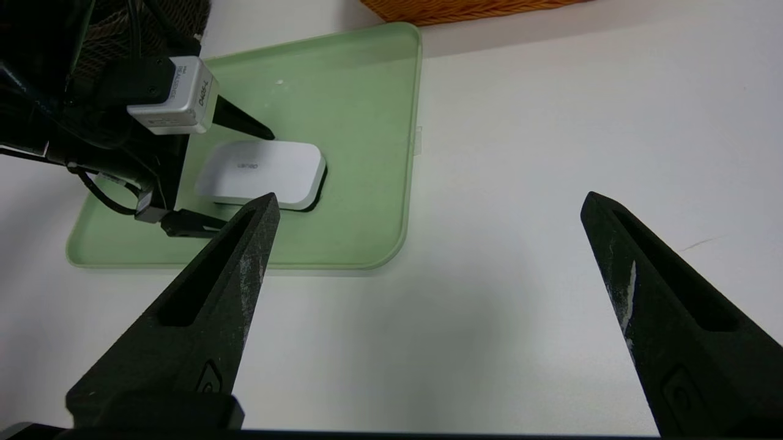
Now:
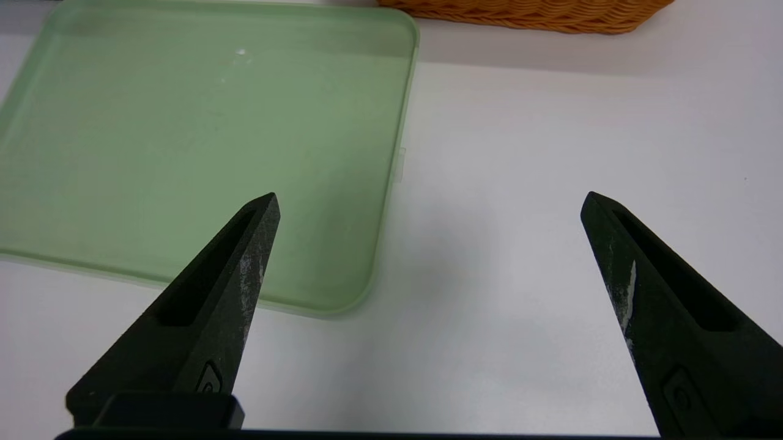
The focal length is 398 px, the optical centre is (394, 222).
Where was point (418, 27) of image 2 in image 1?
[421, 33]
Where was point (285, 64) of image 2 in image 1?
[316, 84]
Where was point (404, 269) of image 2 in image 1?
[432, 223]
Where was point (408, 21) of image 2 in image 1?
[412, 30]
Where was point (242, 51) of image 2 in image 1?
[281, 82]
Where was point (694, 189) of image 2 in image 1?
[694, 109]
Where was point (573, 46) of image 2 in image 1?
[558, 18]
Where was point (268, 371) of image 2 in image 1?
[323, 327]
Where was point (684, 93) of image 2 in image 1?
[668, 32]
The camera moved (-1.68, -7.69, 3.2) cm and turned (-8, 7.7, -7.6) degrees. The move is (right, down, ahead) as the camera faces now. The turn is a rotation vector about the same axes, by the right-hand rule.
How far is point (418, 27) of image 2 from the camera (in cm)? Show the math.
Match in image 1: (421, 33)
Lens distortion: small
Without the rotation = (421, 33) rotated by (8, -7.7, 7.6) degrees = (398, -37)
Parallax in y = -37 - 27 = -64 px
Pixels from centre = -37 - 222 = -259 px
Depth = (focal length × move down - pixels from centre × move ahead) / parallax = (398 × (-7.69) - (-259) × 3.2) / (-64) = (-3060.62 - (-828.8)) / (-64) = -2231.82 / (-64) = 34.9 cm
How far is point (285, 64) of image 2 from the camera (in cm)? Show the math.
Match in image 1: (316, 84)
Lens distortion: small
Without the rotation = (316, 84) rotated by (8, -7.7, 7.6) degrees = (277, -2)
Parallax in y = -2 - 64 = -66 px
Pixels from centre = -2 - 222 = -224 px
Depth = (focal length × move down - pixels from centre × move ahead) / parallax = (398 × (-7.69) - (-224) × 3.2) / (-66) = (-3060.62 - (-716.8)) / (-66) = -2343.82 / (-66) = 35.5 cm
